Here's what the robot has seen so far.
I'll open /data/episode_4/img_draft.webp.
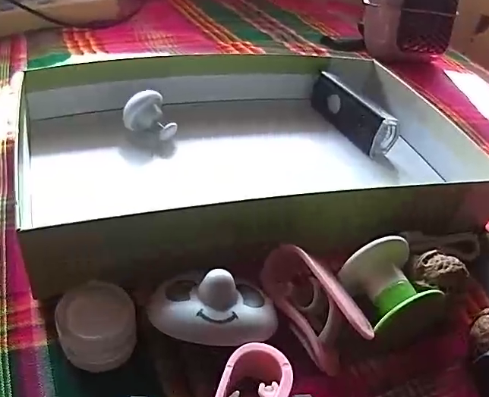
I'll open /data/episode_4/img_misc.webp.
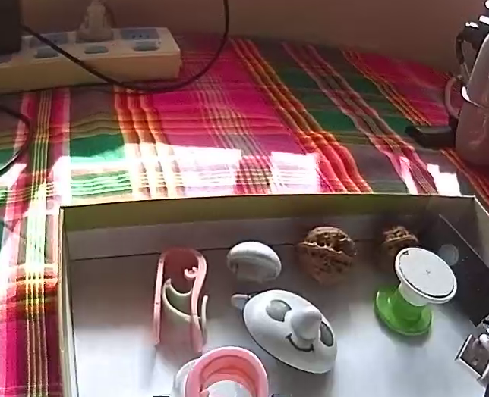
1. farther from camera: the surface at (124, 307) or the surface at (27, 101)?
the surface at (27, 101)
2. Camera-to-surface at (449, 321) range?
234 millimetres
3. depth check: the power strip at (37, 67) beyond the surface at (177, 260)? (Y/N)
Y
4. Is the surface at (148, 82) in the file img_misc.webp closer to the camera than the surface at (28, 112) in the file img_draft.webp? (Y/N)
N
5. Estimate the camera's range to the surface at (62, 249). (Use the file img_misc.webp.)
182 millimetres
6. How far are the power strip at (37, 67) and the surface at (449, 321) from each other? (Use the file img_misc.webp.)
349 millimetres
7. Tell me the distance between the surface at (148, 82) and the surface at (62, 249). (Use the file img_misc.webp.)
239 millimetres
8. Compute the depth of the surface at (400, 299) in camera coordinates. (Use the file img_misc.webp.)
221 millimetres
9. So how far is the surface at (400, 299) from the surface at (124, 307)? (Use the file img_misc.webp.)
134 millimetres
